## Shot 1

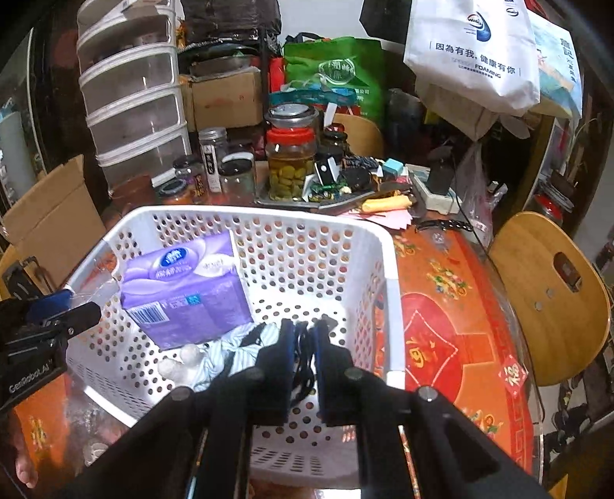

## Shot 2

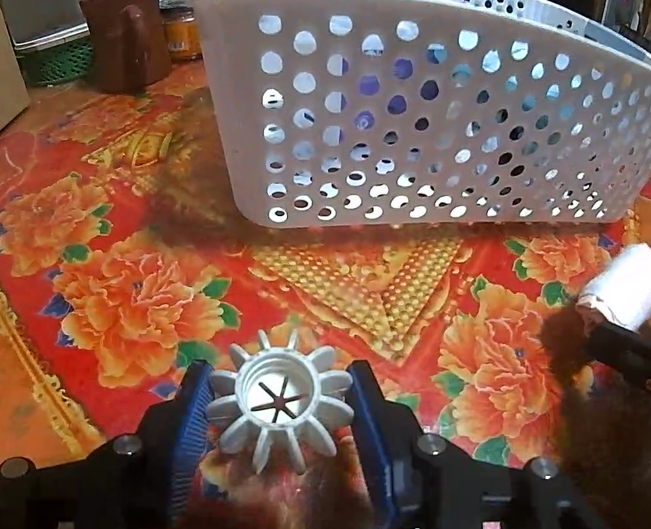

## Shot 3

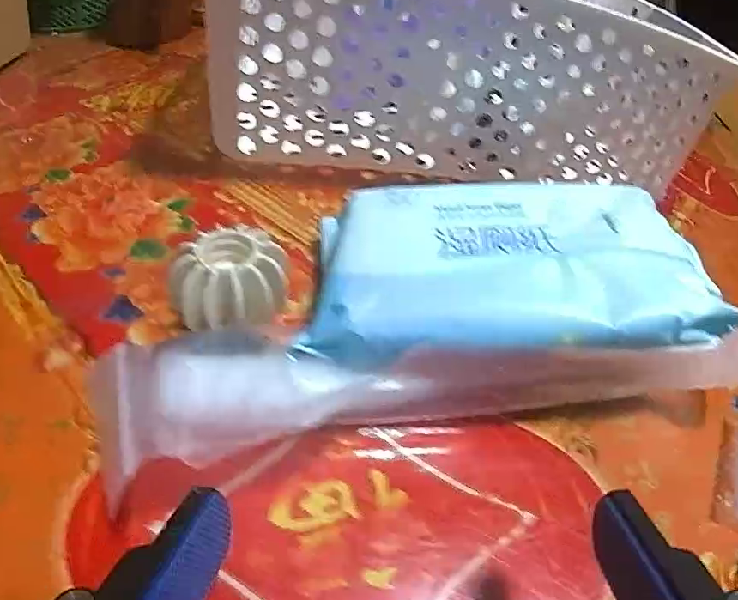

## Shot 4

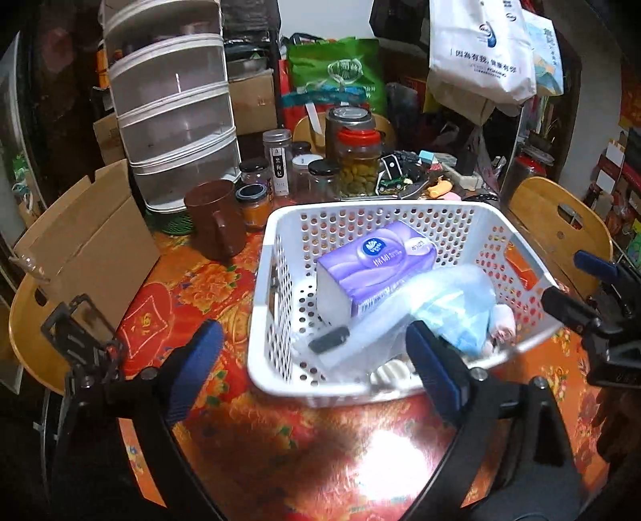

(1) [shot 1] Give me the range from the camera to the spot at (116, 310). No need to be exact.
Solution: 219 mm
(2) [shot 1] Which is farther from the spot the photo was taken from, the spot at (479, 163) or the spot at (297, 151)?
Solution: the spot at (479, 163)
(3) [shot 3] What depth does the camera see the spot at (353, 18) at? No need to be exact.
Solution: 207 mm
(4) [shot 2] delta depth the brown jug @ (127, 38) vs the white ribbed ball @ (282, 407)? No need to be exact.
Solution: 180 mm
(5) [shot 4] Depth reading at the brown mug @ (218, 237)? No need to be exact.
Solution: 356 mm
